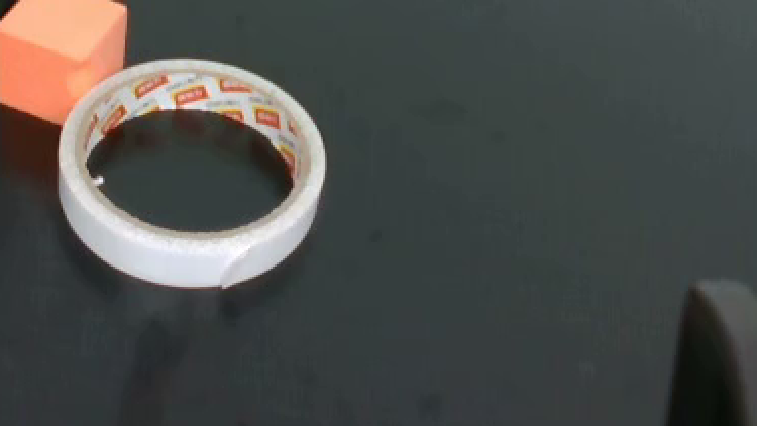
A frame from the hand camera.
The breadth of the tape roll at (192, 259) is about 9.2 cm.
